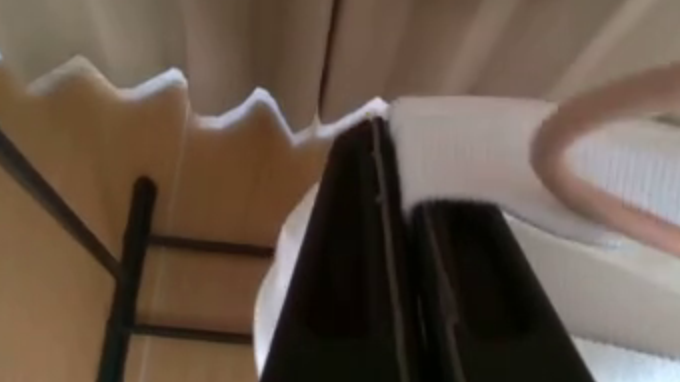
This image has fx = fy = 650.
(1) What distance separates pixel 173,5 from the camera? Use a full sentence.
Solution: The estimated depth of pixel 173,5 from the camera is 99.9 centimeters.
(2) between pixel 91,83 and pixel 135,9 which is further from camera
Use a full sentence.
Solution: Between pixel 91,83 and pixel 135,9, the greater distance from the camera belongs to pixel 91,83.
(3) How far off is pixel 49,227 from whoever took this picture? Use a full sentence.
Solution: The distance from the camera to pixel 49,227 comes out to 120.9 centimeters.
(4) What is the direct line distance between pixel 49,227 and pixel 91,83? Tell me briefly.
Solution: The distance from pixel 49,227 to pixel 91,83 is 30.9 centimeters.
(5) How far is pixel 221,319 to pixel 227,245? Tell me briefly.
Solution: Pixel 221,319 and pixel 227,245 sit about 13.6 centimeters from each other.
